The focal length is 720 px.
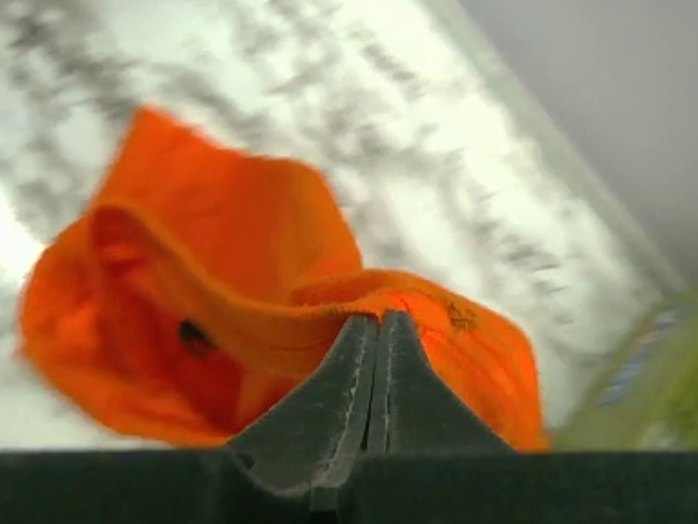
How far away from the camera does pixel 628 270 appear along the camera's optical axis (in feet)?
2.323

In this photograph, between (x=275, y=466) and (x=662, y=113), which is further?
(x=662, y=113)

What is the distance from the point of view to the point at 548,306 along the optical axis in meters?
0.669

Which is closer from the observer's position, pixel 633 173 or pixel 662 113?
pixel 662 113

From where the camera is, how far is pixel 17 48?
22.86 inches

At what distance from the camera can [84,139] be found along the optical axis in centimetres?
57.9

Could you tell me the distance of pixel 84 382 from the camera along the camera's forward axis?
1.729ft

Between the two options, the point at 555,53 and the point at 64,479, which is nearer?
the point at 64,479

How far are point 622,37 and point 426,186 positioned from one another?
219 millimetres

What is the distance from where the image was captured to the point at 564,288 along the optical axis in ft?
2.226

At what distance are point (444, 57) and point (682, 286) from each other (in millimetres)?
344

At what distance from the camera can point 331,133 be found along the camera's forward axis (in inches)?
25.44

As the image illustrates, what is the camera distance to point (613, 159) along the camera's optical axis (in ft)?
2.283

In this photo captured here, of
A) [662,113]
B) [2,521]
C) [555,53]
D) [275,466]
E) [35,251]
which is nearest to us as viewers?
[2,521]

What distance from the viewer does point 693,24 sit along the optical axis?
1.792 ft

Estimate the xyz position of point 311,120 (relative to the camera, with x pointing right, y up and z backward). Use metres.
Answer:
(-0.033, 0.127, -0.643)

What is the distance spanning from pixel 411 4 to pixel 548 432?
0.436 metres

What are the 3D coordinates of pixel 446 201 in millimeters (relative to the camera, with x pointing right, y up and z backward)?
(92, 57, -665)

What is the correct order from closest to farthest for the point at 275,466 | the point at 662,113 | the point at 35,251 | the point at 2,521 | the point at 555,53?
the point at 2,521 → the point at 275,466 → the point at 35,251 → the point at 662,113 → the point at 555,53

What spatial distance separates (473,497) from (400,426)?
56mm

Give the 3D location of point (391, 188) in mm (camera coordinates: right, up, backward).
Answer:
(40, 67, -650)

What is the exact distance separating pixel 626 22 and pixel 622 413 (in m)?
0.330

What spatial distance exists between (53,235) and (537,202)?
433 millimetres
